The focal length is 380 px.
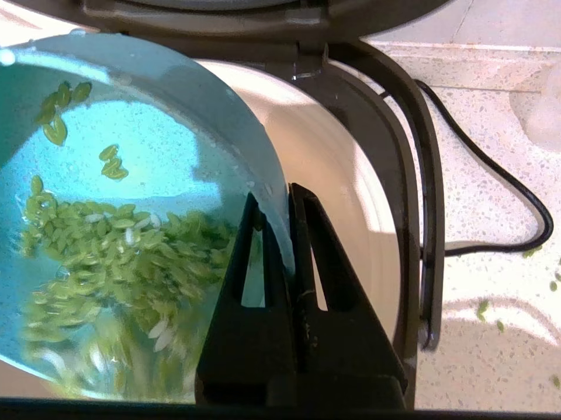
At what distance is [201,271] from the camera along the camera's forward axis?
0.542ft

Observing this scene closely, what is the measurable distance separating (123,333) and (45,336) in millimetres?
32

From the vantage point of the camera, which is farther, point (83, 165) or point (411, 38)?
point (411, 38)

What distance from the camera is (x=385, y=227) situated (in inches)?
7.84

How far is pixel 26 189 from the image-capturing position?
0.15 m

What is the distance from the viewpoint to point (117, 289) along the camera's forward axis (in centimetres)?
16.4

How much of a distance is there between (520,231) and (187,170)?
335 millimetres

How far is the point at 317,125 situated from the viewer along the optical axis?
21.2 centimetres

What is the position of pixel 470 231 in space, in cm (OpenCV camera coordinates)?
(17.6, 2.0, 36.6)

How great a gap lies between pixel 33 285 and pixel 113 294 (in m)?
0.04

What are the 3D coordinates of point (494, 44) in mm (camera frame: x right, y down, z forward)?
(198, -155, 366)

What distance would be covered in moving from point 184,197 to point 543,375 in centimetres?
33.1

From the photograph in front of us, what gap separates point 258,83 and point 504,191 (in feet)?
0.93

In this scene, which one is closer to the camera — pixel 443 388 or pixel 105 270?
pixel 105 270

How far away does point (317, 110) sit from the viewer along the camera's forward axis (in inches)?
8.31

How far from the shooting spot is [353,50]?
24.5 centimetres

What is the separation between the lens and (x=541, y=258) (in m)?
0.36

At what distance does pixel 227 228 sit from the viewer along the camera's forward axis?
0.17m

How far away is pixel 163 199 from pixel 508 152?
1.181 feet

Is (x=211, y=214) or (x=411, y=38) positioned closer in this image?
(x=211, y=214)

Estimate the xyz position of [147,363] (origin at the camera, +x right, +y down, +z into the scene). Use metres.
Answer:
(-0.059, 0.068, 0.160)
